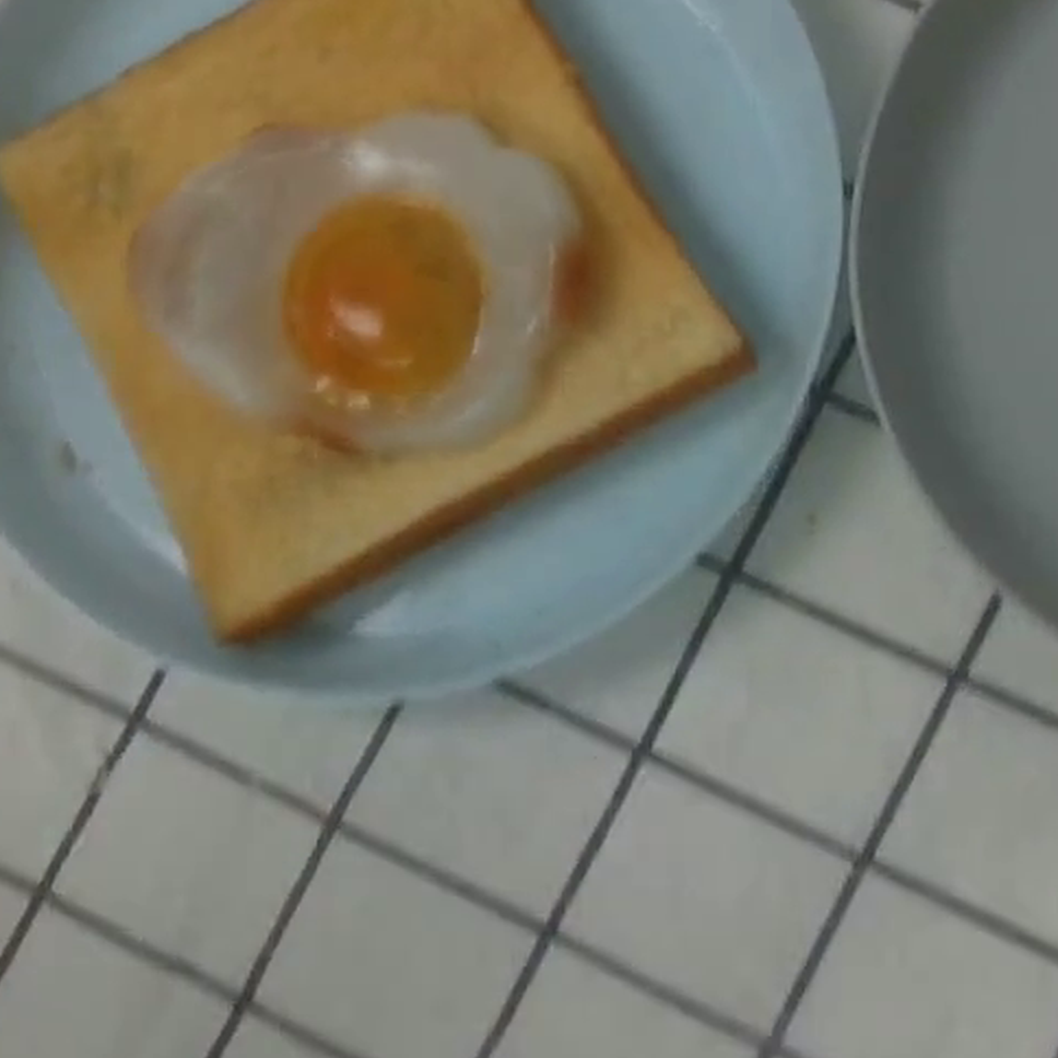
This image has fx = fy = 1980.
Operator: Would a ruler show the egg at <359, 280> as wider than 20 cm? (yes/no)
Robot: no
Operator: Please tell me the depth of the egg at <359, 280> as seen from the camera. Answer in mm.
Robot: 372 mm
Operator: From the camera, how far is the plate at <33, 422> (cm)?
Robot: 40.8 cm
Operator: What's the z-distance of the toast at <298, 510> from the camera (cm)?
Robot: 37.9 cm
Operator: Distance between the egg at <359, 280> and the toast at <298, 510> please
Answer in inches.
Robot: 1.8 in
